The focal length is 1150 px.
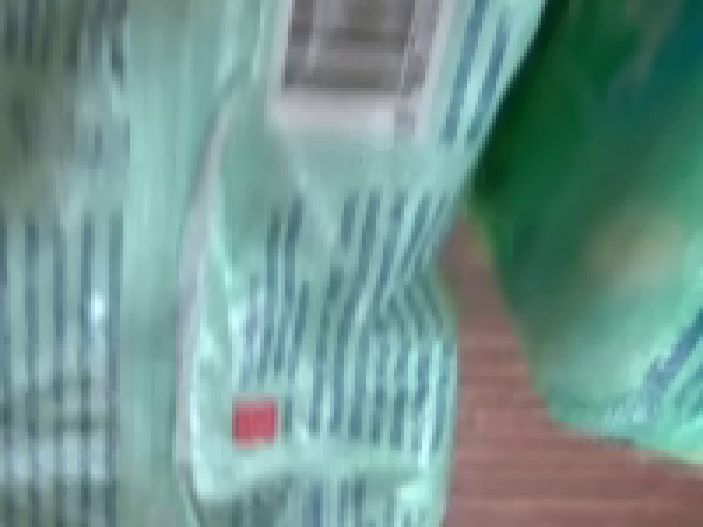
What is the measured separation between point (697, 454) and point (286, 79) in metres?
0.050

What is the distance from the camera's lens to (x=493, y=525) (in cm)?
17.8

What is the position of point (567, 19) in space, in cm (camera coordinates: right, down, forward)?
(2.1, -2.4, 11.8)

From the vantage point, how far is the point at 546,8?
4.84 inches

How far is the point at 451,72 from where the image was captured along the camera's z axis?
0.106 m

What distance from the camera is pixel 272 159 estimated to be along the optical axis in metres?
0.105

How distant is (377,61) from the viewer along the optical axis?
0.104 meters

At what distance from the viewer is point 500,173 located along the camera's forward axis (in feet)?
0.401

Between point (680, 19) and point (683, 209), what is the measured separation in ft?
0.053

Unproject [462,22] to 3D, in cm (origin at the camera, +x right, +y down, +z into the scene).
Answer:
(0.9, -2.1, 10.4)

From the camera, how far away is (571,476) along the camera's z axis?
0.575 ft

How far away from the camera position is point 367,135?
107 mm

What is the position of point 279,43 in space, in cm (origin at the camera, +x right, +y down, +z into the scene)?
(-0.7, -1.9, 10.1)

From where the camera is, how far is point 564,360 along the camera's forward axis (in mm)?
105

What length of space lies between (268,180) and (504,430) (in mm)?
76

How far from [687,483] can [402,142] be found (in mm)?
95
